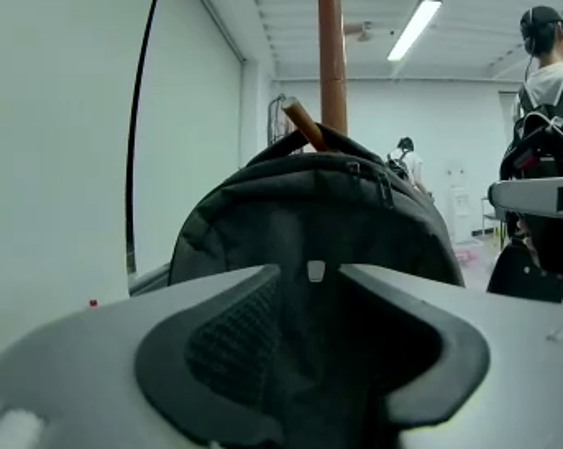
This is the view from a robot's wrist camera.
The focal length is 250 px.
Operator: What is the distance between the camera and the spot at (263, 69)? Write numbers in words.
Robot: Two hundred ninety centimetres.
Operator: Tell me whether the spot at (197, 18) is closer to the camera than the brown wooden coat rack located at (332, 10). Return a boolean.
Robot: False
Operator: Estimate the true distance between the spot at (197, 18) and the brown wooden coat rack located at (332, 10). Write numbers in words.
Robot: One hundred ninety-eight centimetres.
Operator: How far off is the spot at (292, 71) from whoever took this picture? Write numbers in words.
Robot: Three hundred thirty-eight centimetres.
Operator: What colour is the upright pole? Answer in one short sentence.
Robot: The upright pole is brown.
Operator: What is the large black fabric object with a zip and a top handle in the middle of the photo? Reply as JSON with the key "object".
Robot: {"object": "backpack"}
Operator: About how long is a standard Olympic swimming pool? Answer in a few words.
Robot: About 50 metres
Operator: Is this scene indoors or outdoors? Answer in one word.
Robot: Indoors
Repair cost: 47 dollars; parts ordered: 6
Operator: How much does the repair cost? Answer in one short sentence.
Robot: The repair costs 47 dollars.
